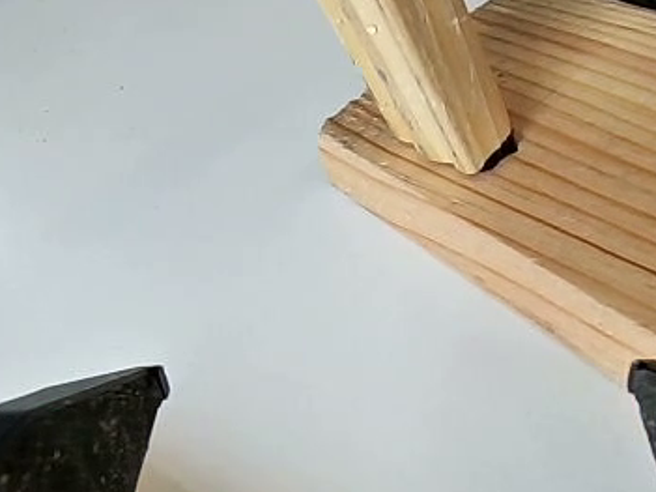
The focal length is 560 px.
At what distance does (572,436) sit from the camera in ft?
0.425

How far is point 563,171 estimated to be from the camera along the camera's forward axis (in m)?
0.163

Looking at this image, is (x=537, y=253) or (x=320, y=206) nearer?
(x=537, y=253)

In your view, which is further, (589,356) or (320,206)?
(320,206)

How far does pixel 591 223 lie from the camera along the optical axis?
14.5 cm

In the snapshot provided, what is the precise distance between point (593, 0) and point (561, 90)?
0.168 feet

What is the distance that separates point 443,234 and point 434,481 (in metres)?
0.074

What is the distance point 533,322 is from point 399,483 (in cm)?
5.9

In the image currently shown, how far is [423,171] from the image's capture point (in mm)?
179

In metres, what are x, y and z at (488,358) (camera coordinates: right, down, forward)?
(0.045, 0.031, 0.153)

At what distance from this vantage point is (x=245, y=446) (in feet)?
0.520

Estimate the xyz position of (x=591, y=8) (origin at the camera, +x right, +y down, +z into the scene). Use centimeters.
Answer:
(9.5, -8.4, 21.2)

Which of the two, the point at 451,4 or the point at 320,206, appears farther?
the point at 320,206

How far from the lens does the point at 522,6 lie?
228 millimetres

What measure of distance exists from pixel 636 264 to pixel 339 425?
8.8cm

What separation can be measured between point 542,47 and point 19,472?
0.203 metres

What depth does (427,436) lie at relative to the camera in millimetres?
144

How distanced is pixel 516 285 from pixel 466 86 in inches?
2.16

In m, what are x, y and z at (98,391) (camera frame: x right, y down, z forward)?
(-0.033, 0.021, 0.082)

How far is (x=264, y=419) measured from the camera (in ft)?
0.534

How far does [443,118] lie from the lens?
0.161 m
